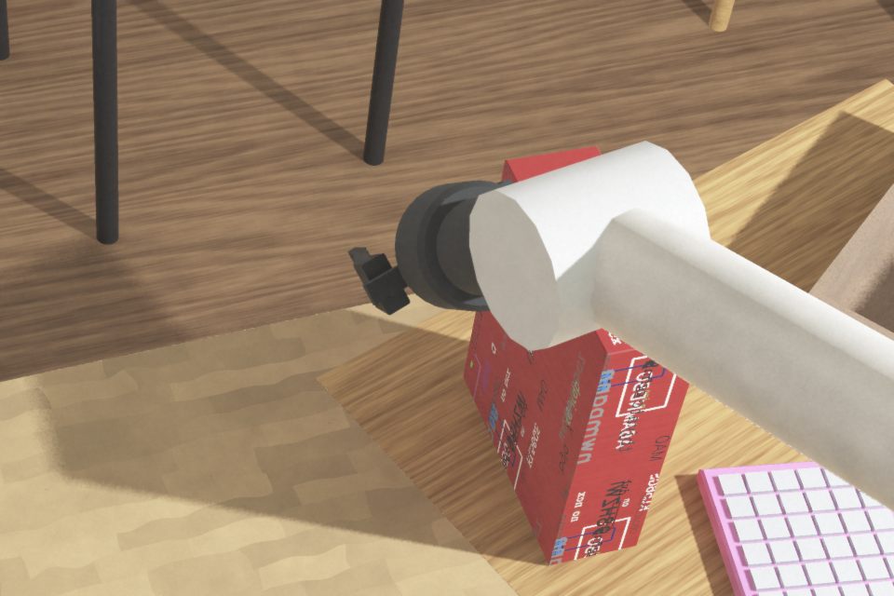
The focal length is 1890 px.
- the spot at (827, 297) distance from viewpoint: 1.32 meters.
- the spot at (602, 223) distance from viewpoint: 0.73 meters.
- the spot at (809, 44) distance from viewpoint: 2.82 meters.
- the spot at (624, 446) distance from viewpoint: 1.15 meters.
